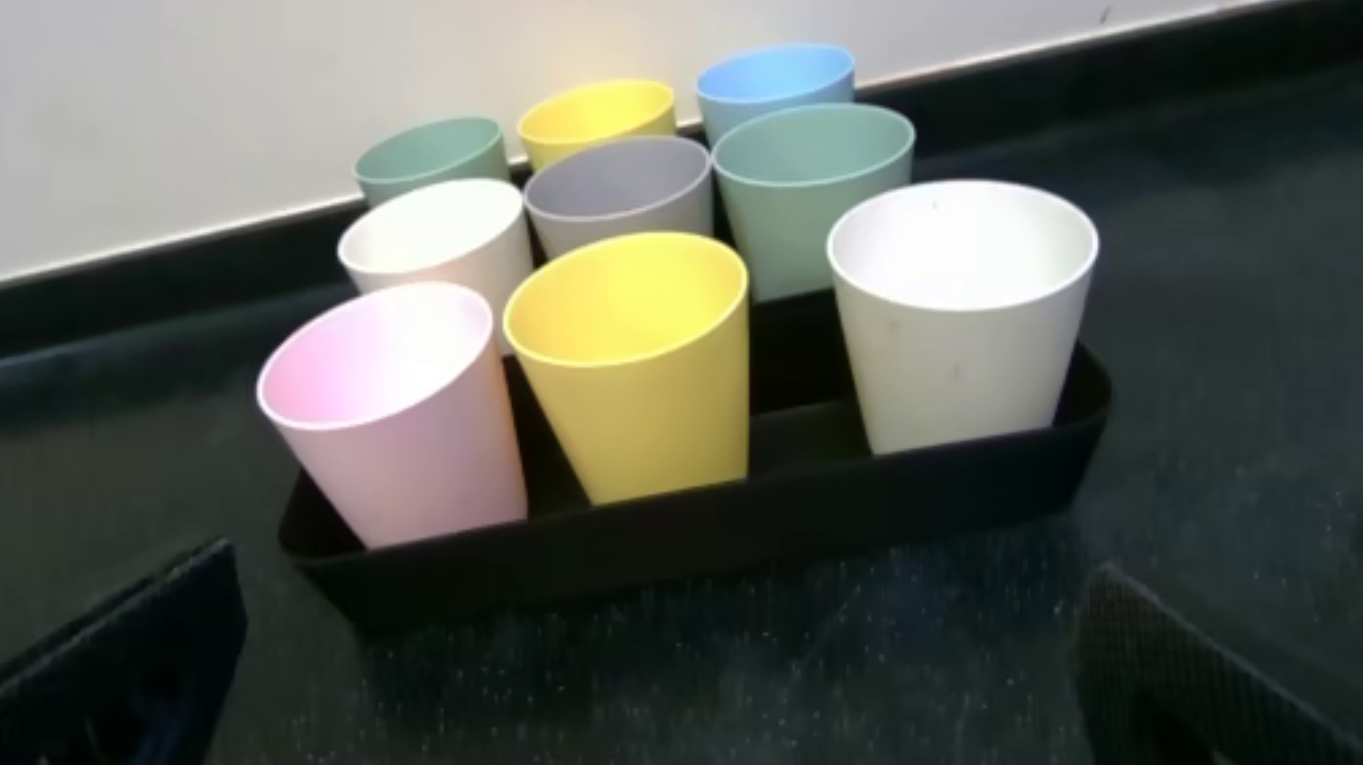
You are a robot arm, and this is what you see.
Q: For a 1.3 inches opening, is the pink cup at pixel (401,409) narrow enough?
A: No
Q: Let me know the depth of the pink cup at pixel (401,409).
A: 246 millimeters
